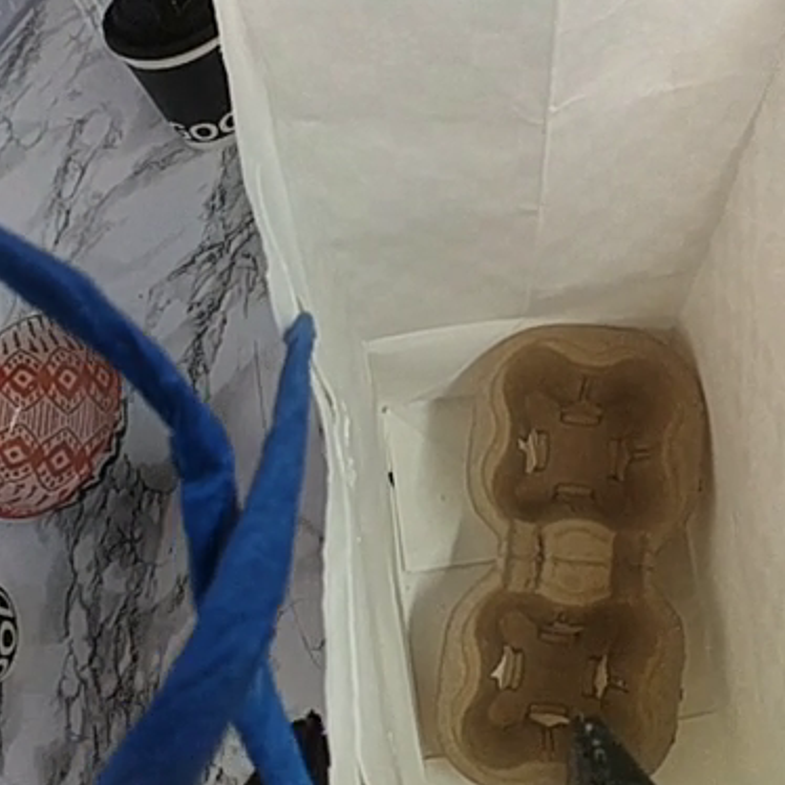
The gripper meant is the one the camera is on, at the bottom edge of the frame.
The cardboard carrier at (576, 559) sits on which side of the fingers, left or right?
right
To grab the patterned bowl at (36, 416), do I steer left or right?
left
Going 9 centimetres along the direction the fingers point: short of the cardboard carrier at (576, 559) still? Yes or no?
yes
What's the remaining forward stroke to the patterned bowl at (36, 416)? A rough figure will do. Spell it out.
twenty-eight centimetres
